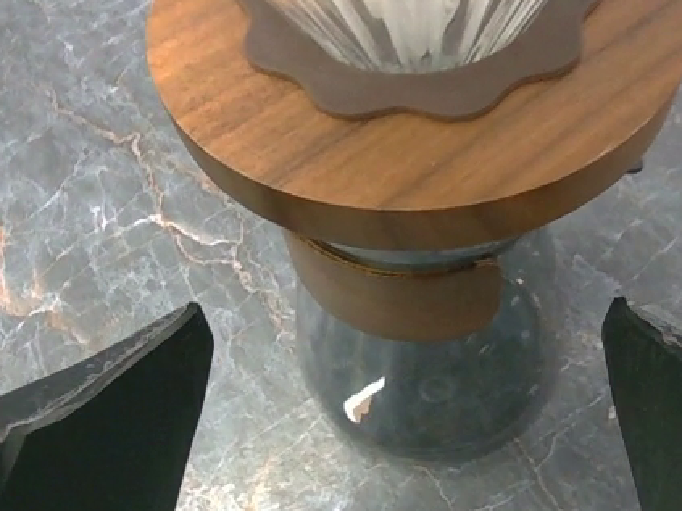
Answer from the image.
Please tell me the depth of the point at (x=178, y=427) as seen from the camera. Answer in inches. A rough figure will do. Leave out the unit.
5
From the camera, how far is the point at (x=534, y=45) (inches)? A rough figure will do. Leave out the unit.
4
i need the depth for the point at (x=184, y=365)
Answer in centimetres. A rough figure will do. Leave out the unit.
14
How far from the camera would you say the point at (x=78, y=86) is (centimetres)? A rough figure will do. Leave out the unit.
34
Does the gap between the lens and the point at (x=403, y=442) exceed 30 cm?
no
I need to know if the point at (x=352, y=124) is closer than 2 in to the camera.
no
